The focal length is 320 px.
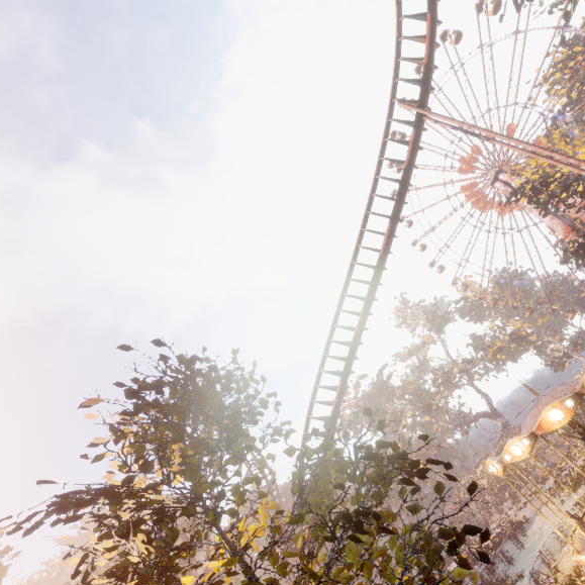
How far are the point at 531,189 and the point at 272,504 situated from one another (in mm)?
35862

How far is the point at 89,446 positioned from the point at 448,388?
212ft

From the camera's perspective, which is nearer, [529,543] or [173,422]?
[173,422]

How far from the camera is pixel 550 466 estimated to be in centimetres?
4037

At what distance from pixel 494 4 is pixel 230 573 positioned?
189ft

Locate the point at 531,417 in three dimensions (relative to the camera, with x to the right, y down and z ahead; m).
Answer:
(10.15, 5.30, 13.83)

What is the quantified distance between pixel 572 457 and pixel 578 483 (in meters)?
15.4

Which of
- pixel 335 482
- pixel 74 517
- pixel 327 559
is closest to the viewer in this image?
pixel 74 517

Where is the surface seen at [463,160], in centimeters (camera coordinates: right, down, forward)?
(2633, -2049, 4919)

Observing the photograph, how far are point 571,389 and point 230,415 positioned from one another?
15022 millimetres

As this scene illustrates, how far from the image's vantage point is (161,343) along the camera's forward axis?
4.40 meters

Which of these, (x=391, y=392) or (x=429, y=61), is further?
(x=391, y=392)

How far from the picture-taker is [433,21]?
13871 millimetres

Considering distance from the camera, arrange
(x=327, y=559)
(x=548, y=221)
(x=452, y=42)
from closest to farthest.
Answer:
(x=327, y=559), (x=548, y=221), (x=452, y=42)

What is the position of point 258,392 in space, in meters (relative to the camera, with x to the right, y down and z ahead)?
(-0.59, 1.68, 5.52)

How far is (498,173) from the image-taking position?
146 ft

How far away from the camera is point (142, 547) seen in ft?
12.3

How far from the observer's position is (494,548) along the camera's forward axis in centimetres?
2733

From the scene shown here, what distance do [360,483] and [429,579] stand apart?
1050 millimetres

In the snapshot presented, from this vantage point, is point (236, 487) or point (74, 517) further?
point (236, 487)

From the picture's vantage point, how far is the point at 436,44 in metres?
14.9

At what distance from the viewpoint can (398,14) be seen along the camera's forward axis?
14191mm

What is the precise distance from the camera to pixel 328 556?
4.47 meters
